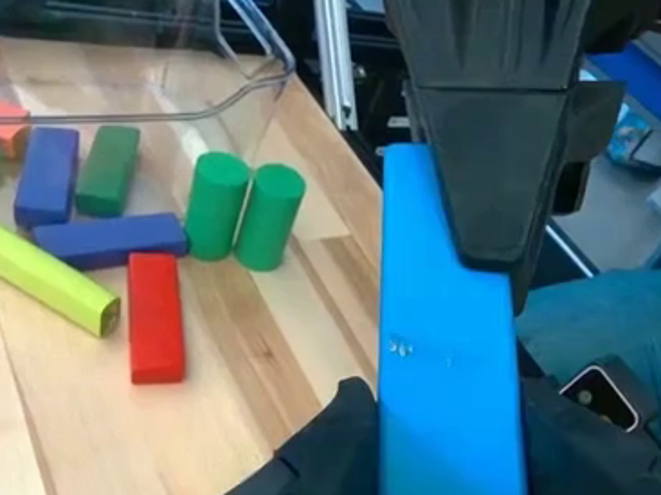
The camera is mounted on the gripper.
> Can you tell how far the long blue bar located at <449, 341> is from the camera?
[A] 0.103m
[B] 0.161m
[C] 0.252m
[A] 0.103m
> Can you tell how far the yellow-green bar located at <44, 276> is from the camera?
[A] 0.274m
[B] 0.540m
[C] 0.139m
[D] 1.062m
[A] 0.274m
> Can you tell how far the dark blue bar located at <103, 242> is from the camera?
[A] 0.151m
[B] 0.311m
[B] 0.311m
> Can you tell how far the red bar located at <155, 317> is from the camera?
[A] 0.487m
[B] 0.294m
[B] 0.294m
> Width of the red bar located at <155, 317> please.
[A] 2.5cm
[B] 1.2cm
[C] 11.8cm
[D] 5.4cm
[A] 2.5cm
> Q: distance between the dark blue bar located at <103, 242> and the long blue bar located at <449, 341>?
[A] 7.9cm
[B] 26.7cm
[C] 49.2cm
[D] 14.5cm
[B] 26.7cm
